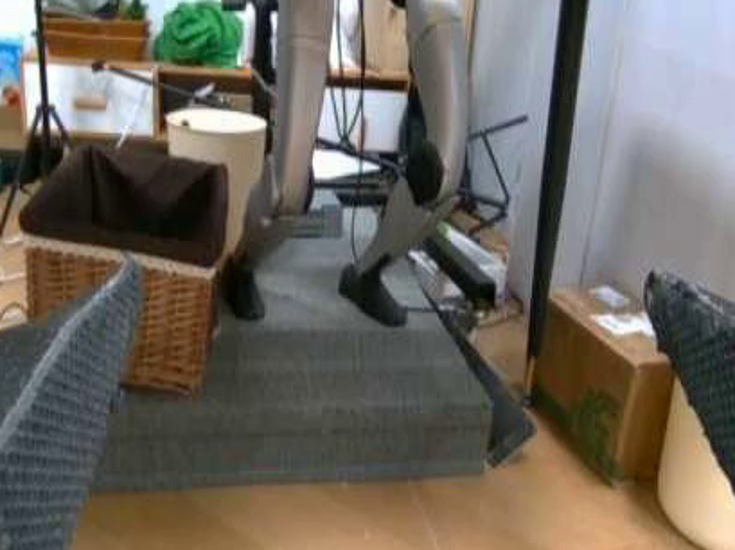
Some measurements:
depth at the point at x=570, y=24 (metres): 1.030
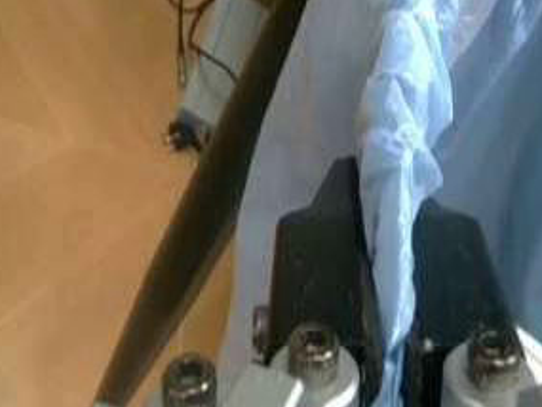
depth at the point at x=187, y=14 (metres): 1.159
